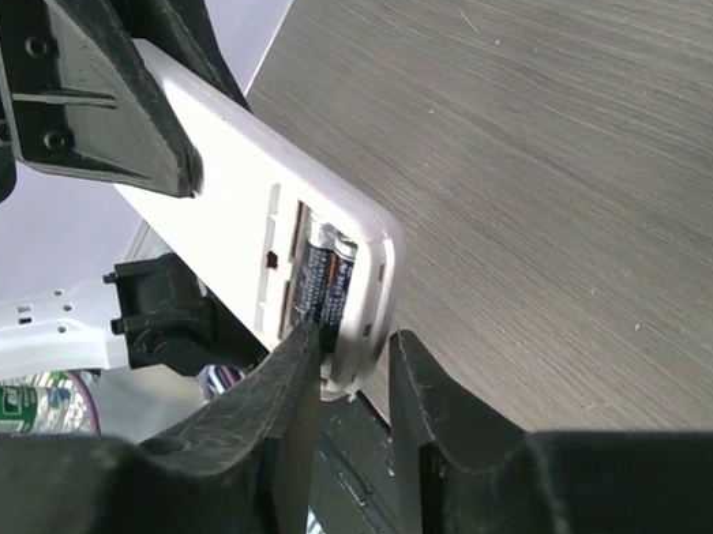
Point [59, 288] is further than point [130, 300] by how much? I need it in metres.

about 0.30 m

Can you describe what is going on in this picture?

Black robotic grippers are holding a white device with its batteries exposed, above a grey wood-grain surface, with part of a white robot arm and a plastic bottle in the background.

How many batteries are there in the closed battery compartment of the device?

The compartment is open, showing two batteries.

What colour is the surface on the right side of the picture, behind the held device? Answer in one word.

Grey

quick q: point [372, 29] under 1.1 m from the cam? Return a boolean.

true

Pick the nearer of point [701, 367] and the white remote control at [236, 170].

the white remote control at [236, 170]

